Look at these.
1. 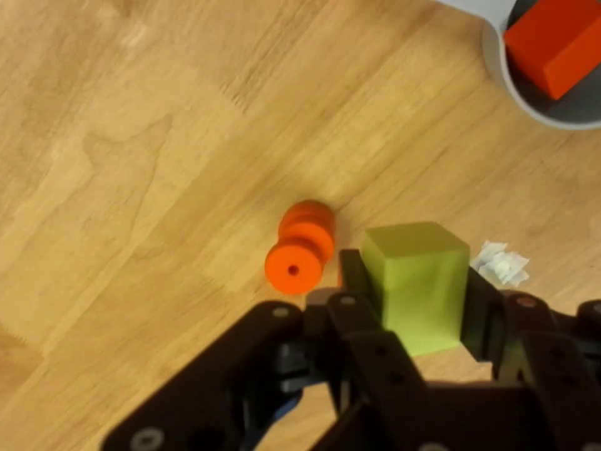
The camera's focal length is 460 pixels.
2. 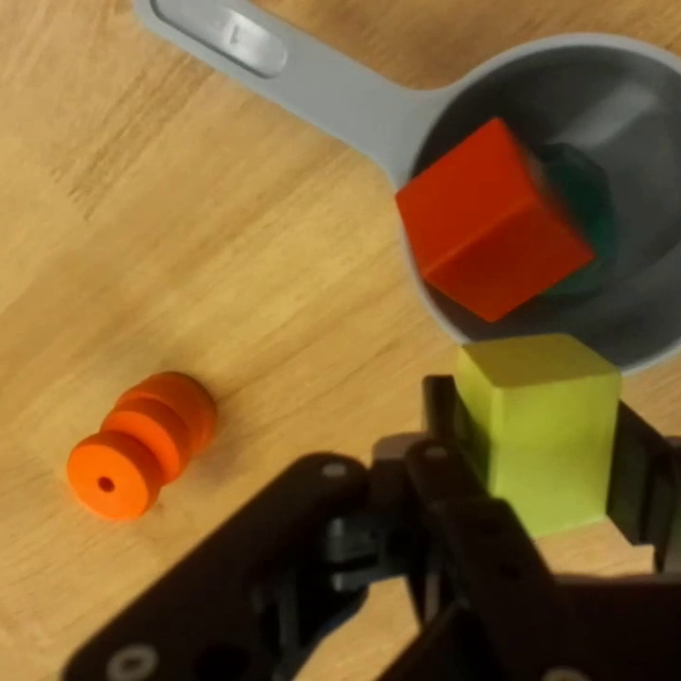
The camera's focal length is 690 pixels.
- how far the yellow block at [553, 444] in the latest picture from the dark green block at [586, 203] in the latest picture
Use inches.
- Around 3.4 in.
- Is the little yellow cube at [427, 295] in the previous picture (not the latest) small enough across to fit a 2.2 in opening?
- yes
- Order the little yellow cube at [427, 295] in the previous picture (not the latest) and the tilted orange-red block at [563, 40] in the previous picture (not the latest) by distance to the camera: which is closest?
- The little yellow cube, I think.
